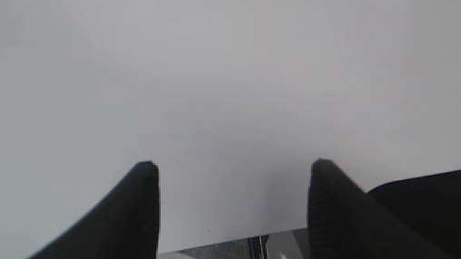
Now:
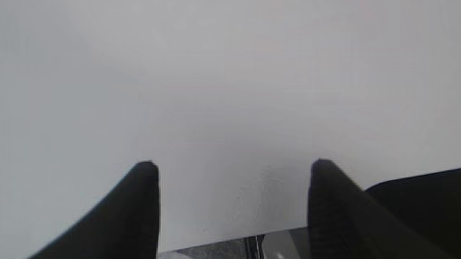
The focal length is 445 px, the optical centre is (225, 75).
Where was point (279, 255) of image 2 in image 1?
[283, 256]
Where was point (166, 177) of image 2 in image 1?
[166, 178]
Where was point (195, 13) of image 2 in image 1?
[197, 13]
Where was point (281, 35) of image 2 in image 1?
[283, 36]
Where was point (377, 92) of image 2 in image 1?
[379, 93]
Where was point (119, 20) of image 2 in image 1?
[121, 20]
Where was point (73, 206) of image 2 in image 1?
[76, 206]
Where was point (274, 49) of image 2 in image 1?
[276, 49]
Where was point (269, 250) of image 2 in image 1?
[272, 251]
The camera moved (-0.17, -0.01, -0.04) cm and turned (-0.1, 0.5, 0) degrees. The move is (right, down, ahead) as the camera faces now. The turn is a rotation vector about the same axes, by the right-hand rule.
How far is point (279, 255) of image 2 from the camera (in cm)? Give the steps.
In image 1: (283, 256)
Lens distortion: small
Corrected for the turn = (283, 256) rotated by (0.1, -0.5, 0) degrees = (279, 255)
Parallax in x = 279 − 279 = 0 px, too small to triangulate
Depth ≈ 86.7 cm
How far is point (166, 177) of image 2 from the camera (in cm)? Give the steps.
In image 1: (166, 178)
Lens distortion: small
Corrected for the turn = (166, 178) rotated by (0.1, -0.5, 0) degrees = (162, 177)
Parallax in x = 162 − 166 = -4 px, too small to triangulate
Depth ≈ 36.0 cm
